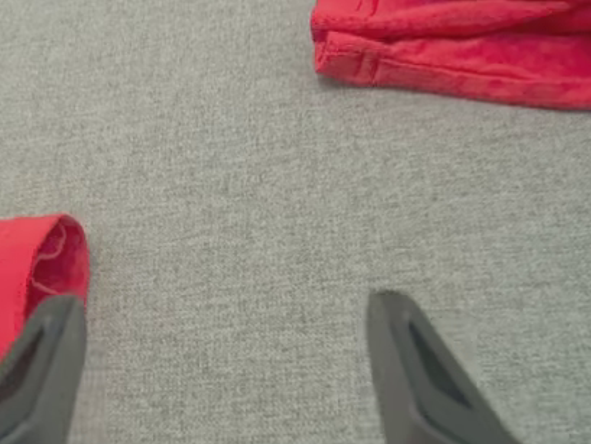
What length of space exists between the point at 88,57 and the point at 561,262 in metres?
0.176

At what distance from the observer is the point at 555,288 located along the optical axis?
0.175 metres

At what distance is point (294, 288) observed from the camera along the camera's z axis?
18.4 cm

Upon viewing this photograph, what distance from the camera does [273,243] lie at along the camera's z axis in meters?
0.193

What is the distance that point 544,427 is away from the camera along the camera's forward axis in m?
0.156

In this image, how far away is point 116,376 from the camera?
17.6cm

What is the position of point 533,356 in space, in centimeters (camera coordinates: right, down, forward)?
(5.3, 3.0, 16.6)

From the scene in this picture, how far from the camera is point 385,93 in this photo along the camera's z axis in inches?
8.74

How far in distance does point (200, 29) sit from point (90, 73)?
4.3cm

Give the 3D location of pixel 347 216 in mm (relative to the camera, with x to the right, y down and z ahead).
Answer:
(14, -2, 195)

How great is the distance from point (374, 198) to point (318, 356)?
0.049 meters

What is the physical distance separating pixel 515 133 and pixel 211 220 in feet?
0.284

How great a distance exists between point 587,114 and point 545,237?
44 mm

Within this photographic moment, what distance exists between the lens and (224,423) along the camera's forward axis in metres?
0.165

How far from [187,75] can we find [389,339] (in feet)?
0.550

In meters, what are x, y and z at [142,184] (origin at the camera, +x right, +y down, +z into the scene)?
(-0.047, -0.012, 0.213)

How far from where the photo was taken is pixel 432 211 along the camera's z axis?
0.633 feet

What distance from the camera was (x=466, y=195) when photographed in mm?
194
